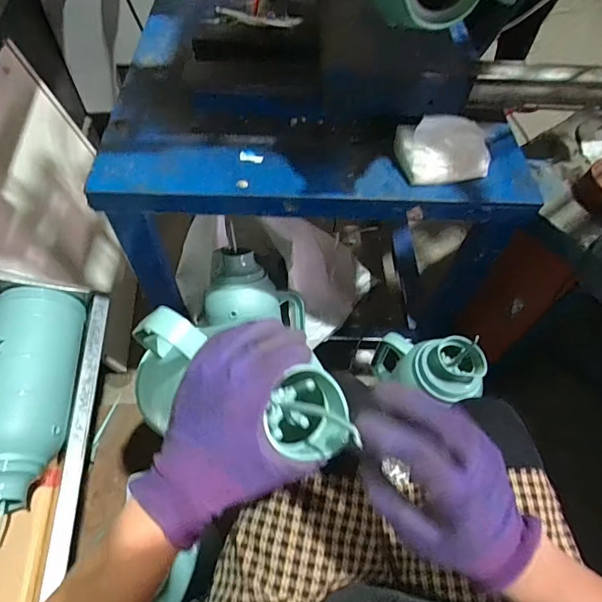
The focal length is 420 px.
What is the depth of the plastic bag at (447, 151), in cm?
61.5
